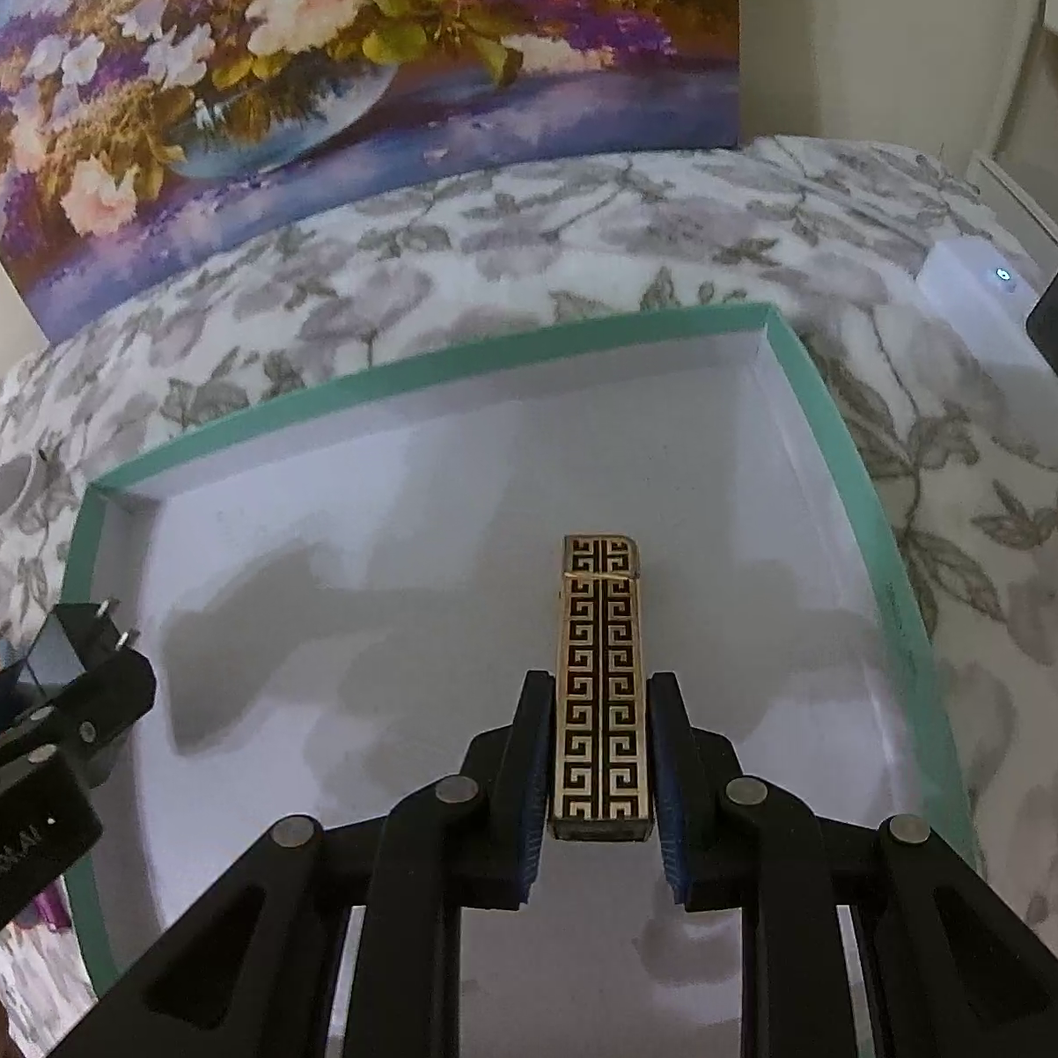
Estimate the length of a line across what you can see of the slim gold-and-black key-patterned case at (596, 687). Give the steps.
True size ≈ 1.8 cm
Edges: (557, 687), (643, 687)
Size in the image = 643 - 557 = 86 px
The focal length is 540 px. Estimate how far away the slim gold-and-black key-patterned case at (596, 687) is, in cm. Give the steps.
Depth = focal length × true size / size in the image = 540 × 1.8 / 86 = 11.3 cm
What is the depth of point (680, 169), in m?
0.256
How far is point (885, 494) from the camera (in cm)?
16.9
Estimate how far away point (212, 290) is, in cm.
25.2
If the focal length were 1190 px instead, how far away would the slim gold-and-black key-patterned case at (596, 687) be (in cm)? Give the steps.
Depth = focal length × true size / size in the image = 1190 × 1.8 / 86 = 24.9 cm
